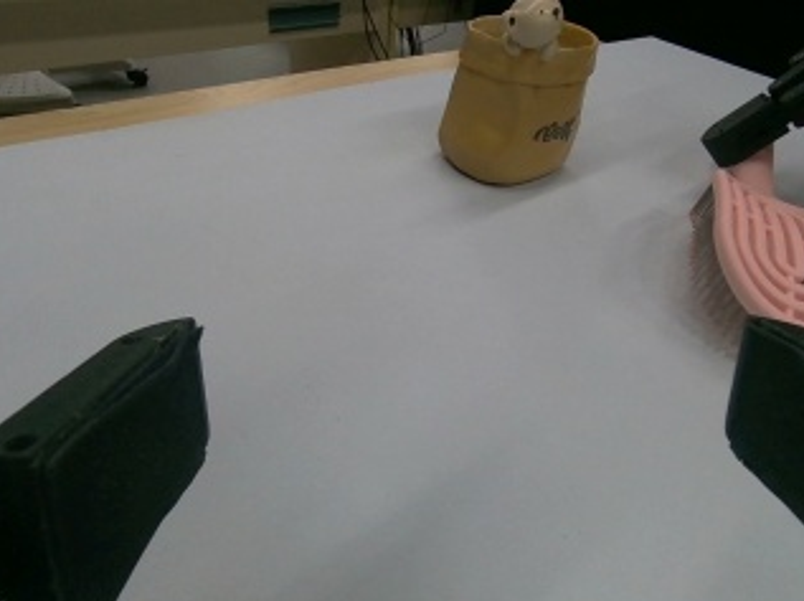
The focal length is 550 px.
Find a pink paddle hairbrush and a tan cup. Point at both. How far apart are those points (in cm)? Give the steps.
Pink paddle hairbrush: pixel (797, 254), depth ~ 25.4 cm
Tan cup: pixel (516, 102), depth ~ 29.5 cm
Difference in the image plane ~ 15.0 cm
Depth difference = 29.5 - 25.4 = 4.1 cm
Straight-line distance = sqrt(difference in the image plane**2 + depth difference**2) = sqrt(15.0**2 + 4.1**2) = 15.6 cm
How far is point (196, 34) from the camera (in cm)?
133.1
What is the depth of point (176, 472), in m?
0.075
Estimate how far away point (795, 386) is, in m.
0.079
